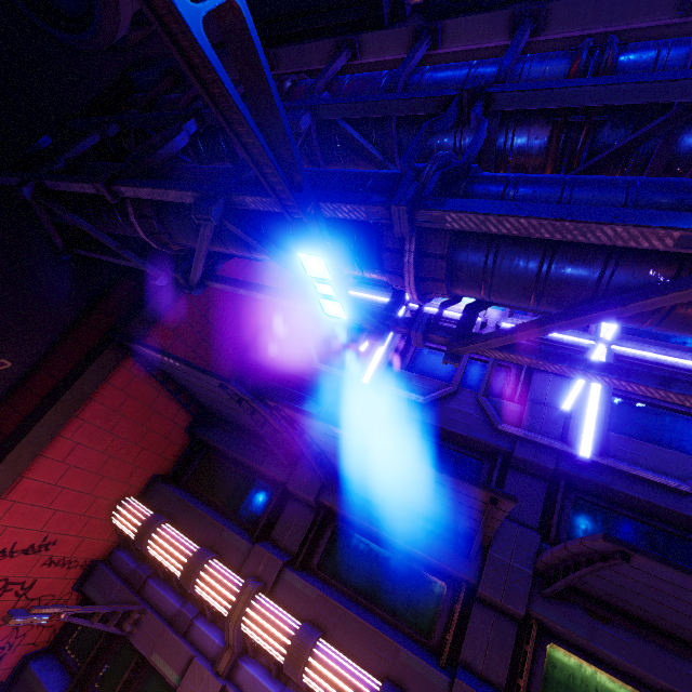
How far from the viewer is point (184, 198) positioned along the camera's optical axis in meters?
4.70

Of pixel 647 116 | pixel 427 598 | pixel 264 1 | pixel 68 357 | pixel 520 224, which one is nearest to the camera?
pixel 520 224

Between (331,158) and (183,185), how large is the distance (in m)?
2.88

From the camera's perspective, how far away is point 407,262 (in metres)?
3.73

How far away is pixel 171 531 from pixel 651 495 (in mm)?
11313

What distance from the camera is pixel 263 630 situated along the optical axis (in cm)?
727

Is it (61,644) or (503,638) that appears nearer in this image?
(503,638)

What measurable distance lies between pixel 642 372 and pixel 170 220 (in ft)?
22.4

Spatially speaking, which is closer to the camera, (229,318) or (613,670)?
(613,670)

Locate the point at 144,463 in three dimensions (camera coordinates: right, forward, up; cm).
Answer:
(-592, 1016, -344)

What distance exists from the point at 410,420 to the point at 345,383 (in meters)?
2.24

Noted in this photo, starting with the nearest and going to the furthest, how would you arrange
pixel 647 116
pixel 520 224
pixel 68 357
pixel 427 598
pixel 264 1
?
pixel 520 224
pixel 647 116
pixel 264 1
pixel 427 598
pixel 68 357

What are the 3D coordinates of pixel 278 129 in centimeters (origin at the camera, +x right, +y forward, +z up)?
(-35, 180, 113)

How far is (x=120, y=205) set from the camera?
6.23 metres

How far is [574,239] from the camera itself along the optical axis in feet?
8.89

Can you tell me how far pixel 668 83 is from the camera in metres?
3.32

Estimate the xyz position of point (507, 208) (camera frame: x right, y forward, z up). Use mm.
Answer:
(1330, 2848, 1135)

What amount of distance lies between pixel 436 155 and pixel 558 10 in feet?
11.5

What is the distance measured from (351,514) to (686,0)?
10.3 m

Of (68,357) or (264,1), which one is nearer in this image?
(264,1)

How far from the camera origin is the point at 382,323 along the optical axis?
4953 mm

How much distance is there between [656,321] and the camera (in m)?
3.13

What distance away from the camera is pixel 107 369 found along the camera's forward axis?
8.41 m
